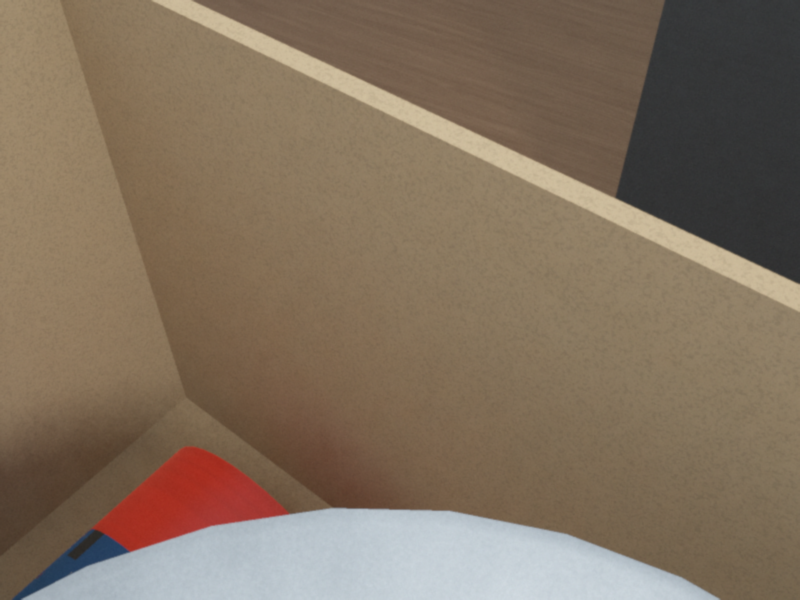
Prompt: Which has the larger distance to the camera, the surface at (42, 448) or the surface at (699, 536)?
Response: From the camera's viewpoint, the farther of the surface at (42, 448) and the surface at (699, 536) is the surface at (42, 448).

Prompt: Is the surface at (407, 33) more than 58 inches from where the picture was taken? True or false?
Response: true

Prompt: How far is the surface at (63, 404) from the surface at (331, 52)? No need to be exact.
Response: The estimated distance from the surface at (331, 52) to the surface at (63, 404) is 81 inches.

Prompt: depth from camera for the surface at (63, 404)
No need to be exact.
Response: The surface at (63, 404) sits 13 inches from the camera.

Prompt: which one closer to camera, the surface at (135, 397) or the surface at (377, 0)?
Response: Comparing the surface at (135, 397) with the surface at (377, 0), the nearer to the camera is the surface at (135, 397).

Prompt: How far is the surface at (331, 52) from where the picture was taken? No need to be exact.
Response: The surface at (331, 52) lies at roughly 90 inches from the camera.

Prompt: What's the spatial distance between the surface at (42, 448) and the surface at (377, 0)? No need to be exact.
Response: A straight line from the surface at (42, 448) to the surface at (377, 0) would be 91 inches long.

